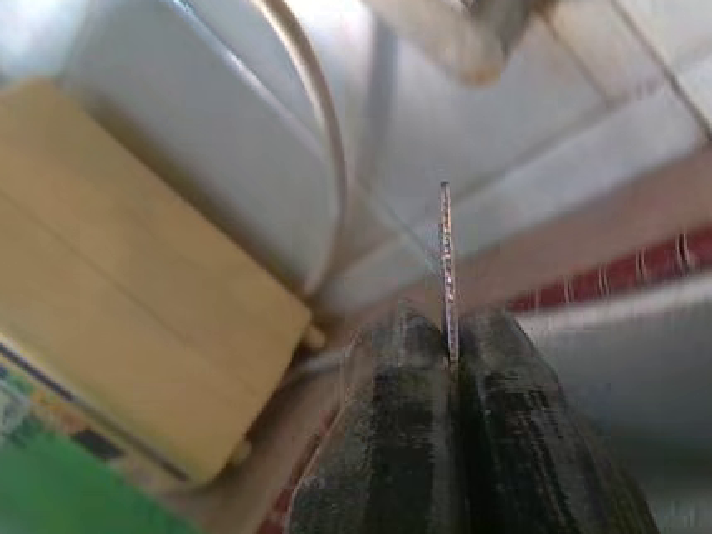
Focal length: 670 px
The depth at point (616, 181) is 33 centimetres.
The camera is separated from point (611, 254) by 29 centimetres.
In camera coordinates, point (80, 370) has a depth of 40 centimetres.
Along the camera's viewing axis, point (704, 392) is 27 centimetres out.
From where the picture was taken, point (130, 509) is about 36 centimetres away.
